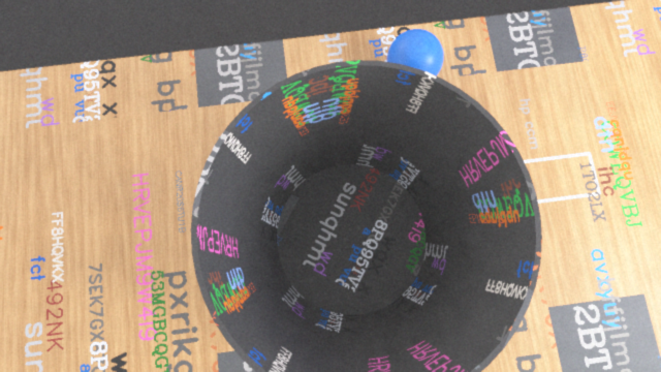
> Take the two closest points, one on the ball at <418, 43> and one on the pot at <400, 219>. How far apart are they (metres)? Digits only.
0.057
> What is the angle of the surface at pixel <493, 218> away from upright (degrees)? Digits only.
9
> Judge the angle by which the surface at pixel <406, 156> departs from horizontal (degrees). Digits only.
77
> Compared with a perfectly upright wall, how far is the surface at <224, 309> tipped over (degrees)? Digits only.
5
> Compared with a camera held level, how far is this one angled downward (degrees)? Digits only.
80
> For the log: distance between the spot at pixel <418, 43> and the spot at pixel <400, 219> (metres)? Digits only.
0.129
